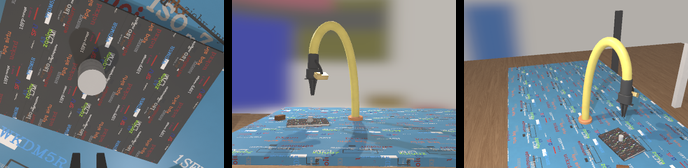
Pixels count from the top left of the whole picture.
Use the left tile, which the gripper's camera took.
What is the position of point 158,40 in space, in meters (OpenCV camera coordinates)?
(0.044, -0.041, 0.247)

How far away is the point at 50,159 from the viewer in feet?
1.022

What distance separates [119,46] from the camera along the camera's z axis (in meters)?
0.245

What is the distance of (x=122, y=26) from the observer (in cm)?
23.7

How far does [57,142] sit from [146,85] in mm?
129

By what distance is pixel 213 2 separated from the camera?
249 mm

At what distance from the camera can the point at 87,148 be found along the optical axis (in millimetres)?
310

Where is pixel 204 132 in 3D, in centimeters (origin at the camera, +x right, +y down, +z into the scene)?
(10.9, 5.8, 31.5)

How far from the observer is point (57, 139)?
300 mm

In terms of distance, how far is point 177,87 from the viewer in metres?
0.272

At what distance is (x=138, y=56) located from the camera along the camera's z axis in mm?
252
